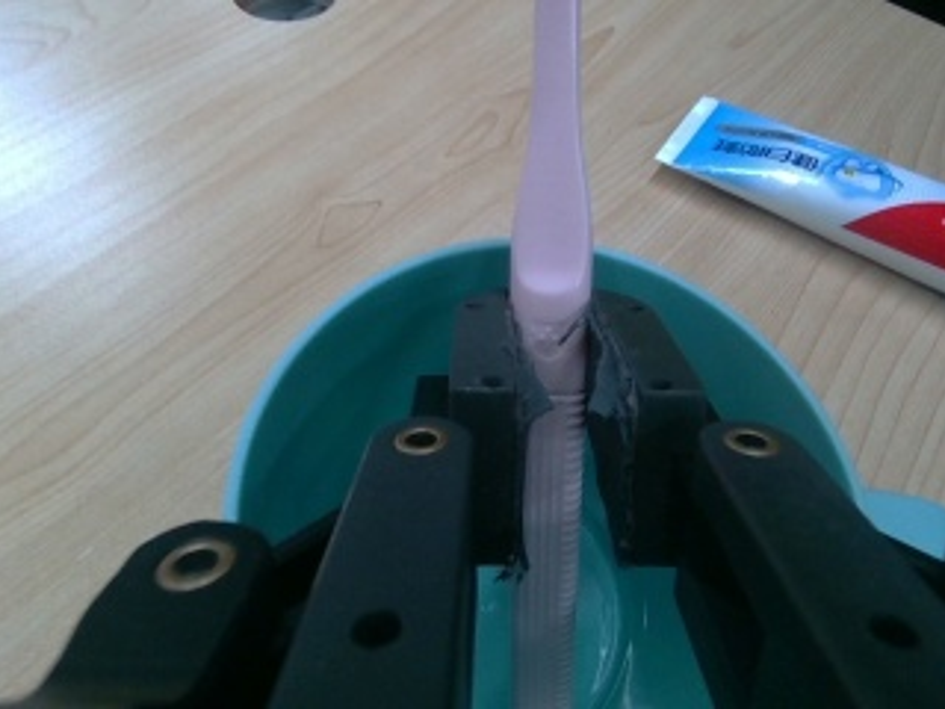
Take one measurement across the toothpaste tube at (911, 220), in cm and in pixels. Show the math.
Real size ≈ 3.7 cm
Edge pixels: (892, 267), (930, 177)
Apparent size = √((930 − 892)² + (267 − 177)²) = 98 px
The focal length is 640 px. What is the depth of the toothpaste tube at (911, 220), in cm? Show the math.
Depth = focal length × real size / apparent size = 640 × 3.7 / 98 = 24.2 cm
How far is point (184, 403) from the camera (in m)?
0.20
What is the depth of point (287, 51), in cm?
28.7
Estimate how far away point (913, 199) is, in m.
0.24
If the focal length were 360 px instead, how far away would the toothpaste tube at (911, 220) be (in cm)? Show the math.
Depth = focal length × real size / apparent size = 360 × 3.7 / 98 = 13.6 cm
